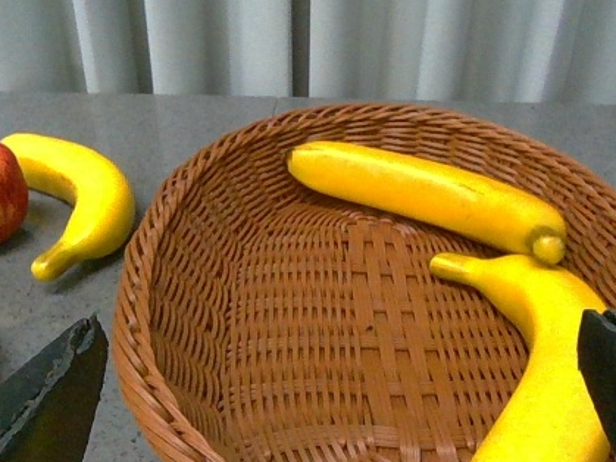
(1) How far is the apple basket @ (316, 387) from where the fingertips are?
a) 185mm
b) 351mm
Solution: a) 185mm
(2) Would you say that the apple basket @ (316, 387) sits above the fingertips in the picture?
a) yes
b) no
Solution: b) no
